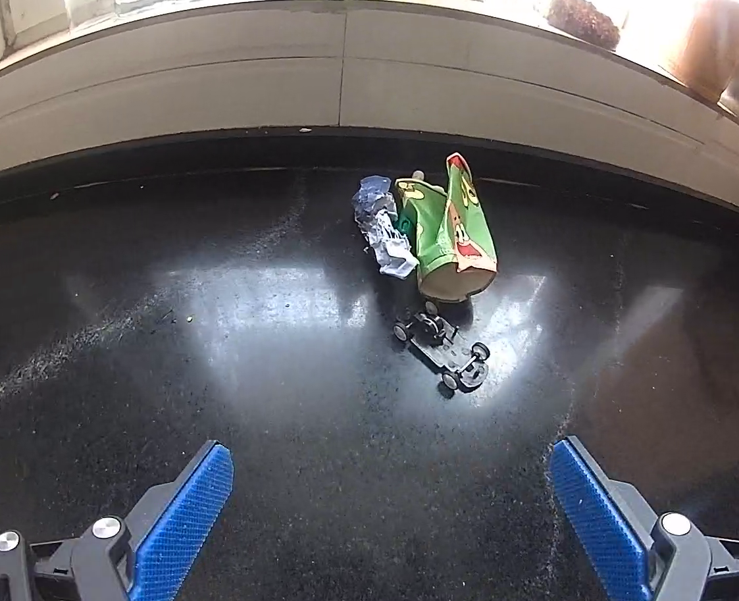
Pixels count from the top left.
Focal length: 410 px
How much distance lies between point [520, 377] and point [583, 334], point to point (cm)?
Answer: 7.8cm
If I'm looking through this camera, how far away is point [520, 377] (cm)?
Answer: 26.3cm
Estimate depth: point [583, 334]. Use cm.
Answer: 29.1cm
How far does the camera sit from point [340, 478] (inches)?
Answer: 8.4in
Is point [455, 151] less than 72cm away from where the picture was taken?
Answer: Yes
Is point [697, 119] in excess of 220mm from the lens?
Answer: Yes
